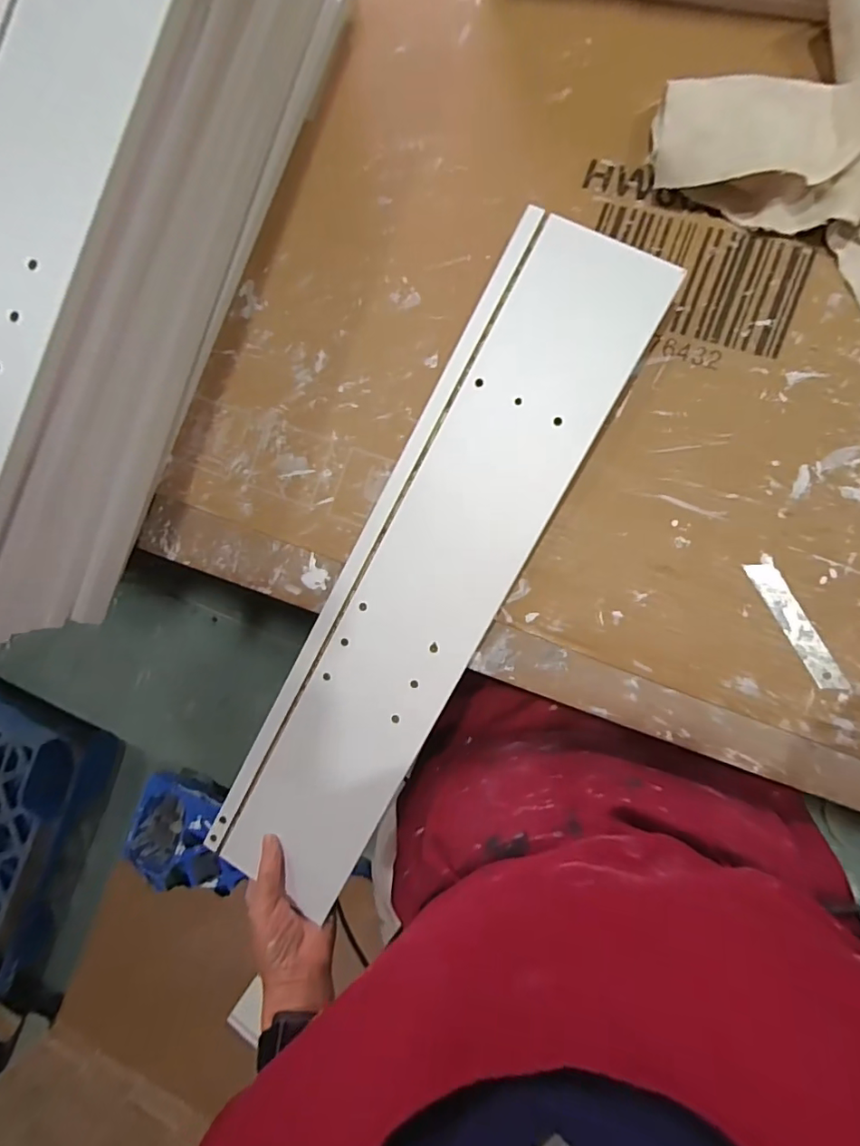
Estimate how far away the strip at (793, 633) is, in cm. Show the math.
Edge pixels: (756, 564), (838, 692)
Physical span ≈ 10.7 cm
Apparent span = √((838 - 756)² + (692 - 564)²) = 152 px
Focal length ≈ 520 px
Depth = focal length · physical span / apparent span = 520 · 10.7 / 152 = 36.6 cm
